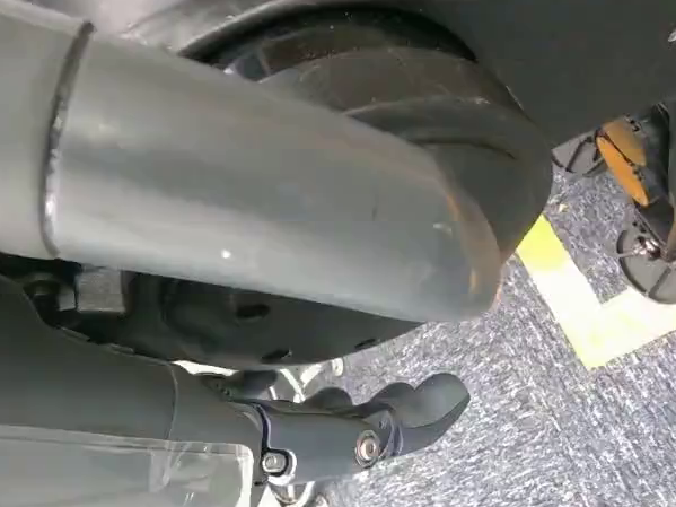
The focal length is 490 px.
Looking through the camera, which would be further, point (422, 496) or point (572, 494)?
point (422, 496)

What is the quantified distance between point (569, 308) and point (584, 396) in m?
0.072

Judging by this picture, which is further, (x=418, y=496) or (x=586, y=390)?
(x=418, y=496)

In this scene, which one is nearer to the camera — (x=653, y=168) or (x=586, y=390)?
(x=653, y=168)

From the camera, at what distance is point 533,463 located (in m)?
0.432

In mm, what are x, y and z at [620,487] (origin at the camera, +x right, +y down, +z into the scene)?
(215, 178, 372)

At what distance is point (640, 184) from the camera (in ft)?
0.751

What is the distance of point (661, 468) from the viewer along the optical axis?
0.350 m

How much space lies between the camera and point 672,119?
170mm

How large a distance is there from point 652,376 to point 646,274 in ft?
0.247

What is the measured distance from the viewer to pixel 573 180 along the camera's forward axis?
1.343ft

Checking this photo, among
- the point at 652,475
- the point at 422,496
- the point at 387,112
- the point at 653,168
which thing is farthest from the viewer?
the point at 422,496

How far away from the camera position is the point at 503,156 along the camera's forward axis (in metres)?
0.092

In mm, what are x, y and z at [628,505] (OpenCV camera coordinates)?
(218, 189, 366)

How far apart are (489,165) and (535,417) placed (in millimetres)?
407

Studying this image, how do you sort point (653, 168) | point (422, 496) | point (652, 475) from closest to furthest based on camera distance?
point (653, 168) < point (652, 475) < point (422, 496)

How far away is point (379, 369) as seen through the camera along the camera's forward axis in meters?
0.614

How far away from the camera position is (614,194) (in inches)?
15.09

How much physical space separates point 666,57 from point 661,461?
1.070 feet

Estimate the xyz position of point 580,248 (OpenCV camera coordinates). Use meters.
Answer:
(0.200, -0.004, 0.408)

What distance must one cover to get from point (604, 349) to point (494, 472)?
16.4 centimetres

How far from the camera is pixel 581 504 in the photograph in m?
0.394

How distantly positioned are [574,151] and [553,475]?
27.2cm
